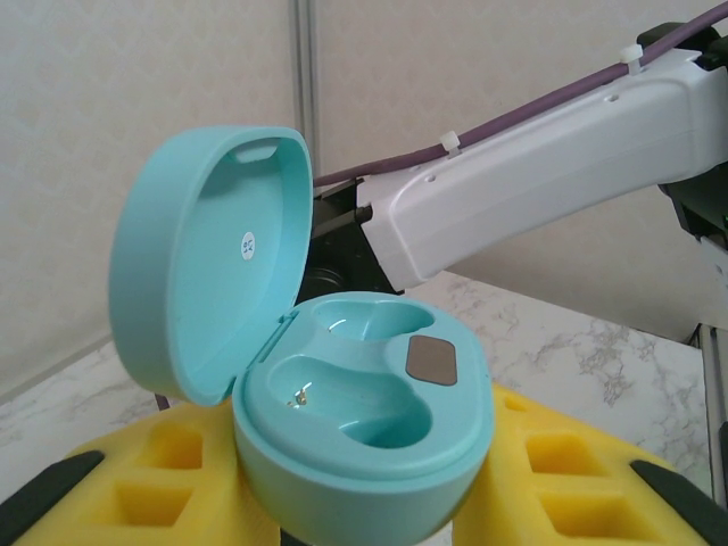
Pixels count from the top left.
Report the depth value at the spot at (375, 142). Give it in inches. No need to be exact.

33 inches

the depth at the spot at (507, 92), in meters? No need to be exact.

0.68 meters

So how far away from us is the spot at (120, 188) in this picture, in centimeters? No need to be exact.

59 centimeters

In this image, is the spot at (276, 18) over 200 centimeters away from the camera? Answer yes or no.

No

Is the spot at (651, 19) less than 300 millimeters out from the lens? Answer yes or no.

No

